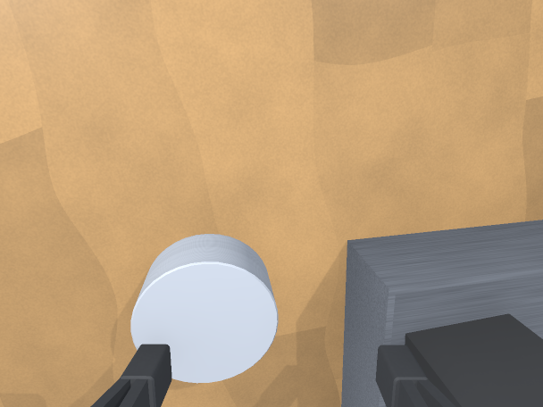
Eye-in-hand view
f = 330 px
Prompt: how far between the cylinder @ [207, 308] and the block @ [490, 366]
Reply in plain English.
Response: About 0.111 meters apart.

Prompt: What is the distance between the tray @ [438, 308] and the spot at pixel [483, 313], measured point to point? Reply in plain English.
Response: Approximately 0.024 meters.

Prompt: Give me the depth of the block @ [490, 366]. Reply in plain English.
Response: Maybe 0.127 meters.

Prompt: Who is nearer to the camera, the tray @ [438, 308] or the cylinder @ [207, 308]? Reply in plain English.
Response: It looks like the cylinder is nearer.

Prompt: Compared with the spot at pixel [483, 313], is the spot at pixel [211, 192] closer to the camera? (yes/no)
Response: Yes.

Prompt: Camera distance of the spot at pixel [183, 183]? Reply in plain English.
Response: 0.114 meters or so.

